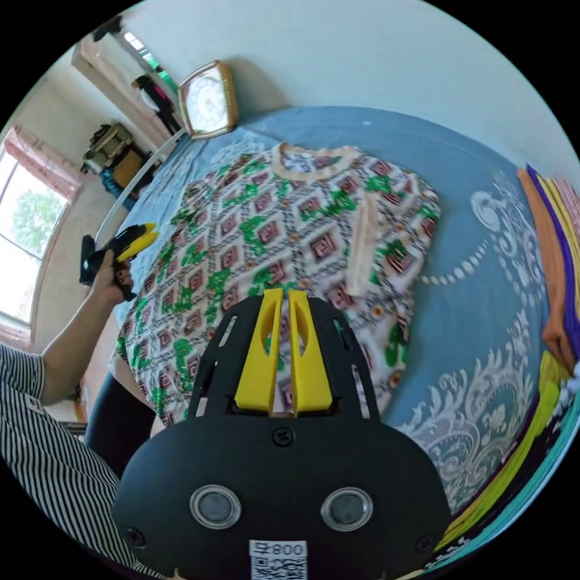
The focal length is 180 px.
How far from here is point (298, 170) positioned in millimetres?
458

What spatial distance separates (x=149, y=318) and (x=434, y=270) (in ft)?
2.440

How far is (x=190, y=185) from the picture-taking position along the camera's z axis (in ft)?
2.152

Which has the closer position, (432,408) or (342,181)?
(432,408)

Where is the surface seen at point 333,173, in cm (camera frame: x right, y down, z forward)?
(11.5, -30.3, 41.5)

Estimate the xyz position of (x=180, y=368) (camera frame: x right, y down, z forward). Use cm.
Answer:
(-26.6, 18.8, 36.9)

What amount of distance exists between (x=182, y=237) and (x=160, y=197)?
0.504m

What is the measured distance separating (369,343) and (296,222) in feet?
0.974

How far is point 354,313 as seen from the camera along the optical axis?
0.981ft

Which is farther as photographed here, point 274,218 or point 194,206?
point 194,206

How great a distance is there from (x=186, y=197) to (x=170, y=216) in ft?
0.347

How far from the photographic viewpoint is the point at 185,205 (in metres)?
0.600

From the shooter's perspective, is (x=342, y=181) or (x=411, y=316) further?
(x=342, y=181)

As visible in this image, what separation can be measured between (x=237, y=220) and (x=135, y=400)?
2.062 ft

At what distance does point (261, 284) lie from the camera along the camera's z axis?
0.376 m

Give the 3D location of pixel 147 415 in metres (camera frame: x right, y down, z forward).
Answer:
(-0.442, 0.385, 0.374)

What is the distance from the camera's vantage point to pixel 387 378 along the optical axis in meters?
0.239

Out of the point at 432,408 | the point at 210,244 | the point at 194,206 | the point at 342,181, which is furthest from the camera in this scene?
the point at 194,206

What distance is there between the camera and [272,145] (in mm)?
555

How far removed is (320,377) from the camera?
0.067 meters

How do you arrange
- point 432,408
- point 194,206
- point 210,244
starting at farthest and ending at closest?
point 194,206 → point 210,244 → point 432,408

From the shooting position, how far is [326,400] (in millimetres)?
59

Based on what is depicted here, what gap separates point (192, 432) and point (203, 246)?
0.527 m
